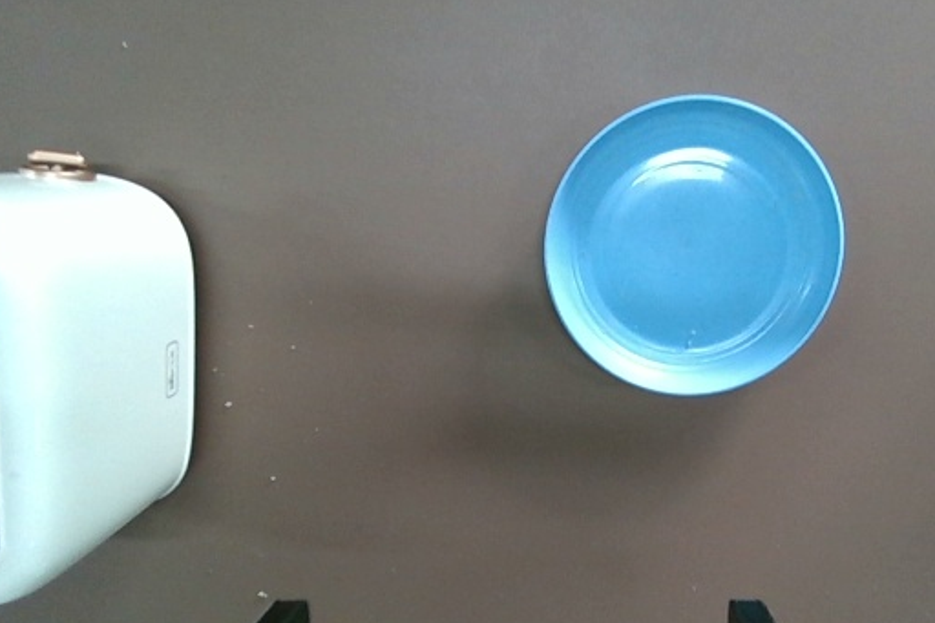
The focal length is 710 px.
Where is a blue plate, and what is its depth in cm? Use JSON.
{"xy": [696, 231], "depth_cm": 48.2}
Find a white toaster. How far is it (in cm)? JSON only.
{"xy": [83, 256], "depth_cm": 37.2}
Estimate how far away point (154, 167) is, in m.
0.474
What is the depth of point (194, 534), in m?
0.542
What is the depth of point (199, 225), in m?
0.484
